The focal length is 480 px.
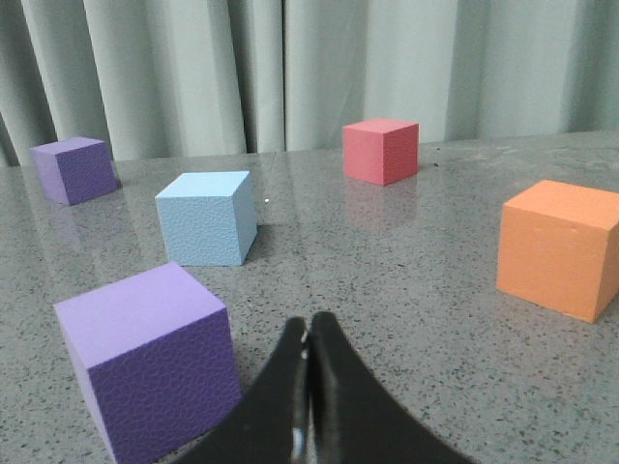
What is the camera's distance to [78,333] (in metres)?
0.204

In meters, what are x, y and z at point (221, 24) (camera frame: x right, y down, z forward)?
(-0.113, -0.260, 0.634)

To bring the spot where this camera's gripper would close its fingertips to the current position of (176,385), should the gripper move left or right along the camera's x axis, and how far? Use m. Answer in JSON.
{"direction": "left", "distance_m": 0.060}

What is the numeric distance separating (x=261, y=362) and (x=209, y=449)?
21.3 cm

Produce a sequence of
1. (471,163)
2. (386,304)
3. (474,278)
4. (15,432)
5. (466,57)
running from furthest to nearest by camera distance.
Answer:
(466,57) → (471,163) → (474,278) → (386,304) → (15,432)

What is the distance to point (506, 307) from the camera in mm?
303

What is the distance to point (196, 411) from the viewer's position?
22.0 centimetres

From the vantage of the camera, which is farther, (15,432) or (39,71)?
(39,71)

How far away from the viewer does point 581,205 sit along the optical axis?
0.287 m

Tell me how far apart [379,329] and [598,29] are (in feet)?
1.983

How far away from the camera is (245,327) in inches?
11.90

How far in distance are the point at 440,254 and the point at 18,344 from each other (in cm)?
29.9

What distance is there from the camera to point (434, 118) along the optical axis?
68.4 centimetres

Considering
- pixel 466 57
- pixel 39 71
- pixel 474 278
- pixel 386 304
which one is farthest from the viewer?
pixel 39 71

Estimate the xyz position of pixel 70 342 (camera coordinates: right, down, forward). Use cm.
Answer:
(-10.3, 5.3, 21.0)

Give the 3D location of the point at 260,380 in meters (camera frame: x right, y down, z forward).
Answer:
(-0.008, 0.028, 0.083)

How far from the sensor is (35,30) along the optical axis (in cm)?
64.8

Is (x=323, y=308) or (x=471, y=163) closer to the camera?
(x=323, y=308)

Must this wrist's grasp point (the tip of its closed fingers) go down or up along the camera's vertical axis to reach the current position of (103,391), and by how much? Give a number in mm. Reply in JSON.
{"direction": "down", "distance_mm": 36}

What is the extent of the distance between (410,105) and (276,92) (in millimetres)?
194

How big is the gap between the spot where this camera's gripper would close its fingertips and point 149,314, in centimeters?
12.2

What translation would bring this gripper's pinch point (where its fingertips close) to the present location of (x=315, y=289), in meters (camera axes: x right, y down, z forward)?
(0.003, 0.017, 0.221)

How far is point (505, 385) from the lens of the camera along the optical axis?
242 millimetres

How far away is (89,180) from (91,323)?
377 mm

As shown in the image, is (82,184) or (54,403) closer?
(54,403)

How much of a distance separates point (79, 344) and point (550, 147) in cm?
61.3

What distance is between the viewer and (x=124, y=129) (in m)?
0.693
